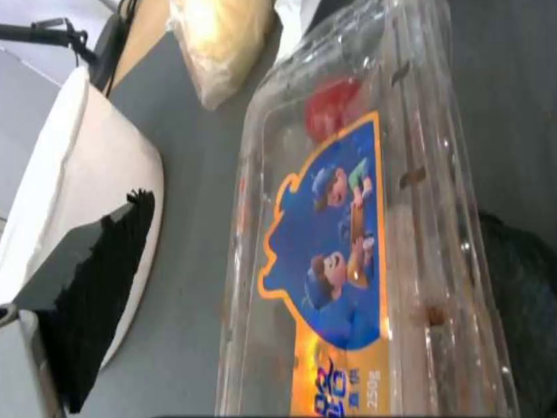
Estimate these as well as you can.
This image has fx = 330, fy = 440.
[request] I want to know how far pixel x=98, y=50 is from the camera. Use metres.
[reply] Estimated at 0.686 metres.
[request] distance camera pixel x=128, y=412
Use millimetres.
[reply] Depth: 240 millimetres.
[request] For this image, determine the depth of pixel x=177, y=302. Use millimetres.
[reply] Roughly 235 millimetres.
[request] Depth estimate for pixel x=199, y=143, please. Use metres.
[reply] Its depth is about 0.276 metres.
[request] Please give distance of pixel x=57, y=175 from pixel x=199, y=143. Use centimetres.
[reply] That's roughly 10.5 centimetres.
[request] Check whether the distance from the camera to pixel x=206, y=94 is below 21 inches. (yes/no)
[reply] Yes
